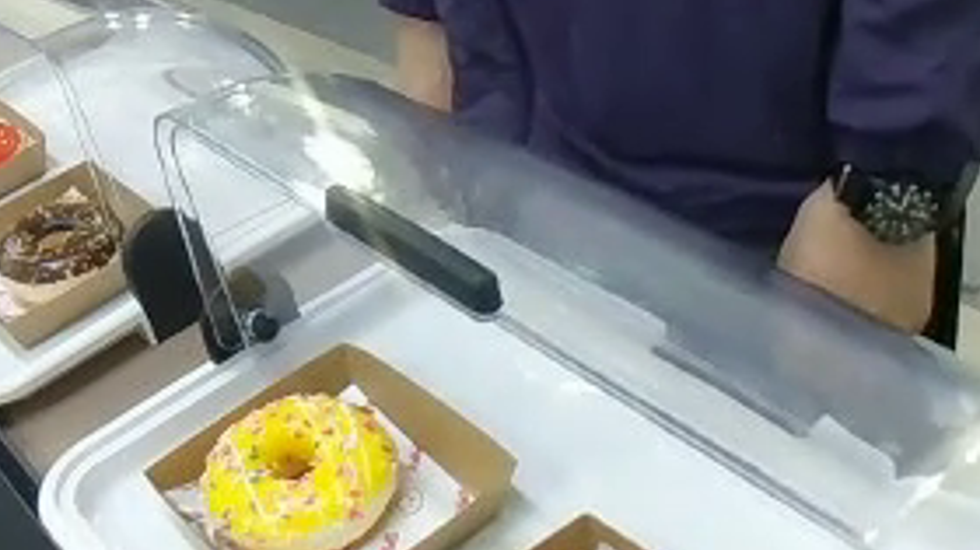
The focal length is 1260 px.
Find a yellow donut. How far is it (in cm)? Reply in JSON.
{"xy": [295, 481], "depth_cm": 59.0}
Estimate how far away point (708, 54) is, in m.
0.601
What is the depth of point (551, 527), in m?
0.570
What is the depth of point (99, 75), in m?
0.681
